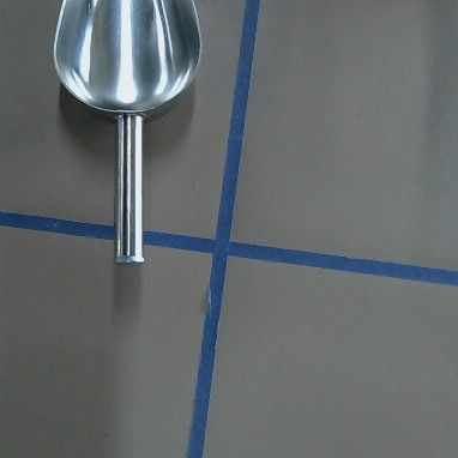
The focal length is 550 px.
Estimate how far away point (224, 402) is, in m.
0.380
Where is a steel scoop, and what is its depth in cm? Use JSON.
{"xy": [126, 42], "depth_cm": 38.1}
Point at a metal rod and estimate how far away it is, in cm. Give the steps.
Location: (130, 230)
Edges: (129, 115), (129, 263)
Size in the image = 263 - 115 = 148 px
True size ≈ 9.5 cm
Depth = focal length × true size / size in the image = 550 × 9.5 / 148 = 35.3 cm
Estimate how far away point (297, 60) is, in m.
0.401
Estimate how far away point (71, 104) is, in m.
0.401
